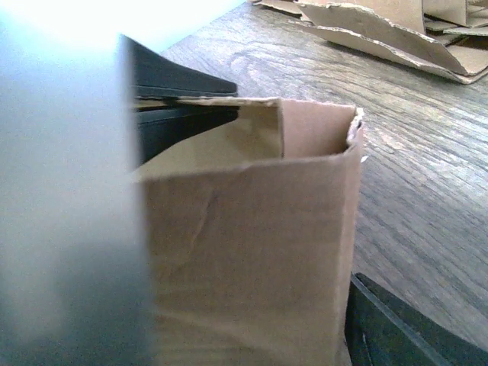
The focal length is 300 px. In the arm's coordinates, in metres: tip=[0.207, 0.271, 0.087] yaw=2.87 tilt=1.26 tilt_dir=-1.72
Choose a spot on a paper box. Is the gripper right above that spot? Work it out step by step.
Paper box: at (252, 198)
Spot straight below the gripper: (247, 290)
Error right in the picture: about 0.017 m
Error up in the picture: about -0.002 m
Picture right, in the arm's axes = (cos(yaw), sin(yaw)) = (cos(2.87), sin(2.87)) = (-0.963, 0.268)
Picture up, in the arm's axes = (-sin(yaw), cos(yaw)) = (-0.268, -0.963)
Move = error right * picture right + error up * picture up = 0.017 * (-0.963, 0.268) + (-0.002) * (-0.268, -0.963) = (-0.016, 0.006) m
Goal = tip + move = (0.207, 0.271) + (-0.016, 0.006) = (0.191, 0.277) m
Distance to move = sqrt((-0.016)^2 + 0.006^2) = 0.017 m
Lined up (within 0.02 m)? 0.017 < 0.02, so yes
